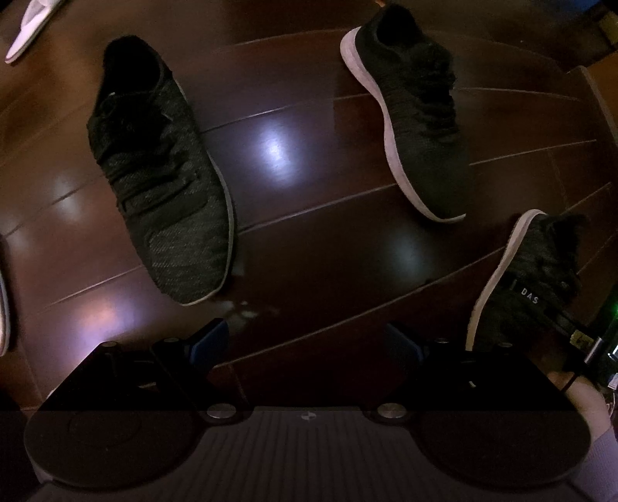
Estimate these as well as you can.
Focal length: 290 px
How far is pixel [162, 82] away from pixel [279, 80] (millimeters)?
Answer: 139 millimeters
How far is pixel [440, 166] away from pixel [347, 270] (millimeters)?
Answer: 143 millimeters
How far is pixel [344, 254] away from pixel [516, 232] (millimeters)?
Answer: 236 millimeters
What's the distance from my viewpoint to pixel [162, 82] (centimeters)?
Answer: 19.7 centimeters
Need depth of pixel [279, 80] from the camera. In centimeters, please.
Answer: 28.4 centimeters
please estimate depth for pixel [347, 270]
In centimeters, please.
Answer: 28.6 centimeters
